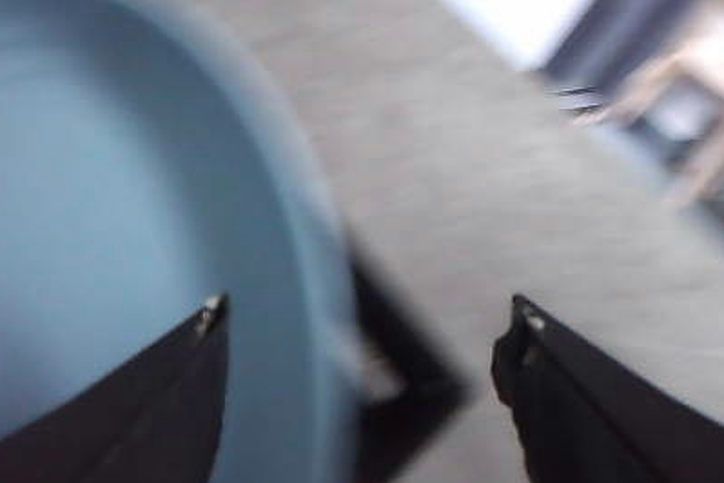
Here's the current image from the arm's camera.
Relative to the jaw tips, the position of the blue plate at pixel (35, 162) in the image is higher.
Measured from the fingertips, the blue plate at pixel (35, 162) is 0.10 metres away.
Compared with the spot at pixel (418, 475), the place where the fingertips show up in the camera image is higher.
